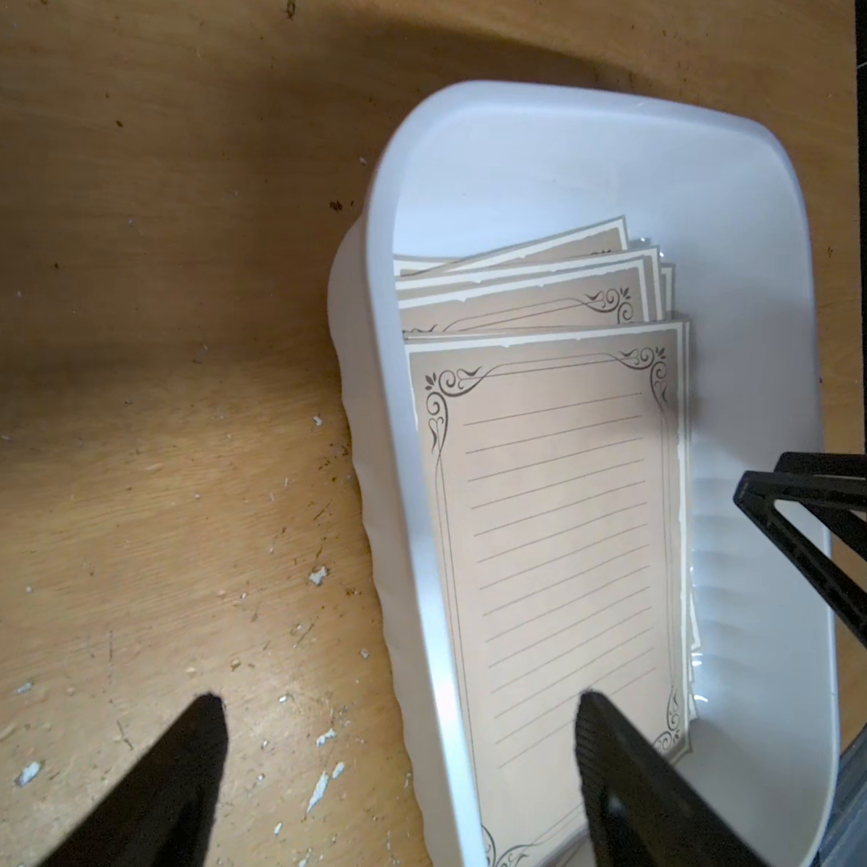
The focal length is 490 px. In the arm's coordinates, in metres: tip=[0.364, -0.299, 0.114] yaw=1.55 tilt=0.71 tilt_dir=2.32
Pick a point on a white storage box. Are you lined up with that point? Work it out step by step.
White storage box: pixel (505, 164)
Spot straight below the gripper: (251, 589)
Gap right in the picture ~ 0.072 m
Gap up in the picture ~ 0.139 m
Picture right, in the arm's axes = (cos(yaw), sin(yaw)) = (cos(1.55), sin(1.55)) = (0.021, 1.000)
Picture up, in the arm's axes = (-sin(yaw), cos(yaw)) = (-1.000, 0.021)
Move = gap right * picture right + gap up * picture up = 0.072 * (0.021, 1.000) + 0.139 * (-1.000, 0.021) = (-0.137, 0.075) m
New position = tip + move = (0.364, -0.299) + (-0.137, 0.075) = (0.227, -0.224) m
Distance to move = sqrt((-0.137)**2 + 0.075**2) = 0.156 m
Lined up (within 0.02 m)? 0.156 >= 0.02, so no
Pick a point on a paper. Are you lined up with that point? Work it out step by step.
Paper: pixel (549, 418)
Spot straight below the gripper: (251, 589)
Gap right in the picture ~ 0.144 m
Gap up in the picture ~ 0.060 m
Picture right, in the arm's axes = (cos(yaw), sin(yaw)) = (cos(1.55), sin(1.55)) = (0.021, 1.000)
Picture up, in the arm's axes = (-sin(yaw), cos(yaw)) = (-1.000, 0.021)
Move = gap right * picture right + gap up * picture up = 0.144 * (0.021, 1.000) + 0.060 * (-1.000, 0.021) = (-0.057, 0.145) m
New position = tip + move = (0.364, -0.299) + (-0.057, 0.145) = (0.307, -0.154) m
Distance to move = sqrt((-0.057)**2 + 0.145**2) = 0.156 m
Lined up (within 0.02 m)? 0.156 >= 0.02, so no
